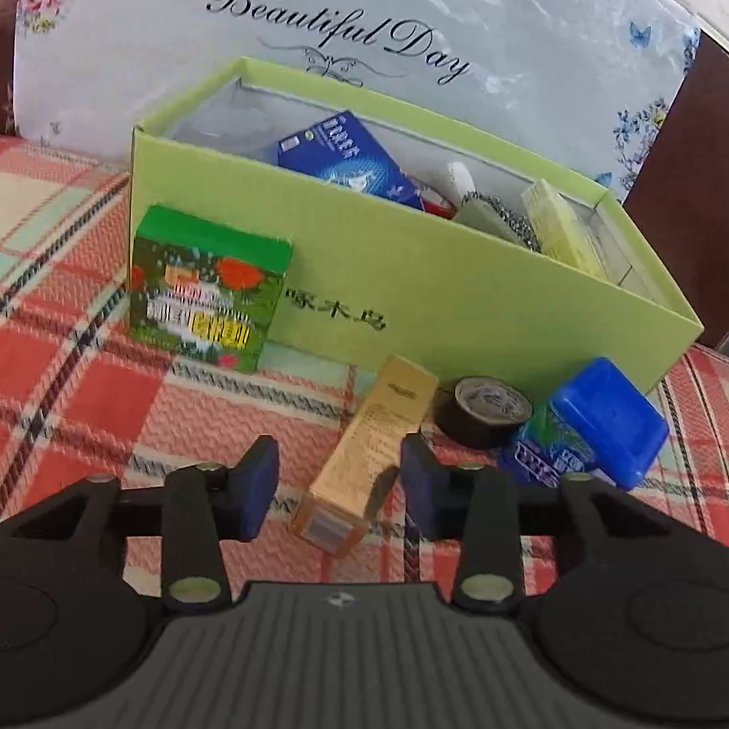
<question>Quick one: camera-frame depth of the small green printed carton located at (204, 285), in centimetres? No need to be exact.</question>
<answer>I'd say 19 centimetres.</answer>
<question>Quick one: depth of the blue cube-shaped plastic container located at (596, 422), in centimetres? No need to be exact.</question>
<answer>I'd say 18 centimetres.</answer>
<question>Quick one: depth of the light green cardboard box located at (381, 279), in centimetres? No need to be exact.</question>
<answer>I'd say 20 centimetres.</answer>
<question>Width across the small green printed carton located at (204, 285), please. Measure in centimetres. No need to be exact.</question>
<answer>Looks like 6 centimetres.</answer>
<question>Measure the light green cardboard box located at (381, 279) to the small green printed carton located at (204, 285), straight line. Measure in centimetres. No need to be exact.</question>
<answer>About 7 centimetres, straight-line.</answer>
